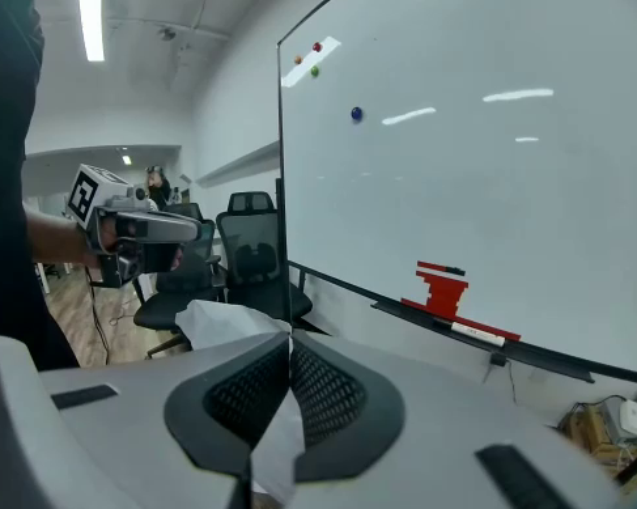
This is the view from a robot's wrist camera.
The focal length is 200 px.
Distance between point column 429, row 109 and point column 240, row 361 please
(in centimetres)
~48 centimetres
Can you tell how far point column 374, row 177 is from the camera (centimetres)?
~44 centimetres
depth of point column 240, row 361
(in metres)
~0.08 metres
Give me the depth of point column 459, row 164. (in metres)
~0.30 metres
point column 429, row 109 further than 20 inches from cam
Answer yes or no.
no
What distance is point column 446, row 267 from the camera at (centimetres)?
~36 centimetres
